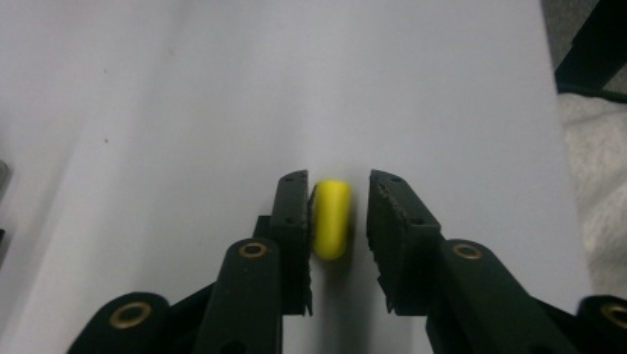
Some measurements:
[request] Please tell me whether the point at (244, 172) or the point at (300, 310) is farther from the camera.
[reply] the point at (244, 172)
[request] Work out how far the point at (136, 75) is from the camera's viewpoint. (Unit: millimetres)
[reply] about 138 millimeters
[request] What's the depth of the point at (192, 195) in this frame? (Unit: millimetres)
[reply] about 120 millimeters
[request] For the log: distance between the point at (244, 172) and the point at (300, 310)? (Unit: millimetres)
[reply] about 60 millimeters
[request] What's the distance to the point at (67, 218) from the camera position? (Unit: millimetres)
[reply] about 118 millimeters
